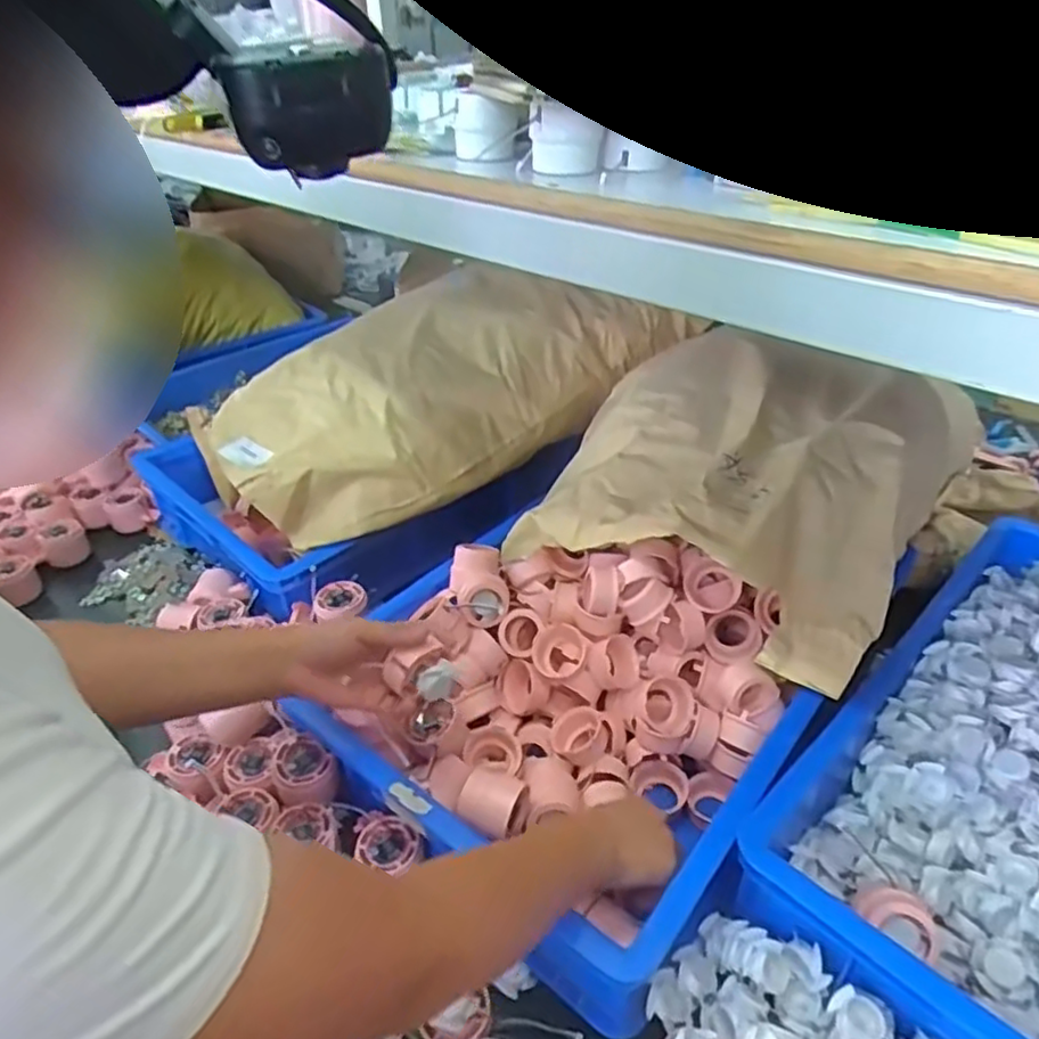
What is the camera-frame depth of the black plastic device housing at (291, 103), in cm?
22.4
